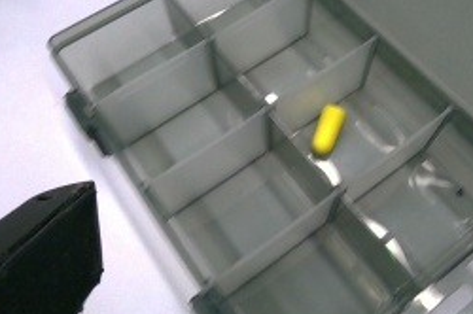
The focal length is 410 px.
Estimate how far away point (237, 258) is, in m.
0.196
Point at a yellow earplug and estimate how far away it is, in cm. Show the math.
Position in the image: (333, 112)
Endpoints: (319, 156), (336, 104)
Apparent size = sqrt((336 - 319)**2 + (156 - 104)**2) = 55 px
Actual size ~ 2.8 cm
Depth = focal length * actual size / apparent size = 410 * 2.8 / 55 = 20.9 cm
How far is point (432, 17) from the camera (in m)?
0.240
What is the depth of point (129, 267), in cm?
19.8
